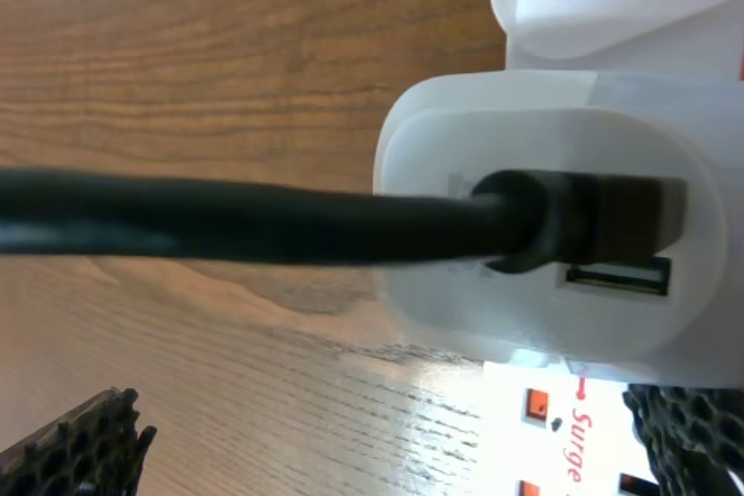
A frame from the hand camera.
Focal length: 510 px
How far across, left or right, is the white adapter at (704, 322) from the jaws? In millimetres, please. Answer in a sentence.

Laterally, the white adapter at (704, 322) lies away from the gripper tips by 44 mm to the right.

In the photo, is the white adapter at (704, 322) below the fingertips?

No.

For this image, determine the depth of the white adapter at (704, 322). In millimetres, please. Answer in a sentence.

The z-distance from the camera to the white adapter at (704, 322) is 65 mm.

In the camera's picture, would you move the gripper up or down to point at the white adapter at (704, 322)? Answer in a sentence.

Aiming the end effector at the white adapter at (704, 322) requires, in the camera image, a move up.

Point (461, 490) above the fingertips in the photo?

No.

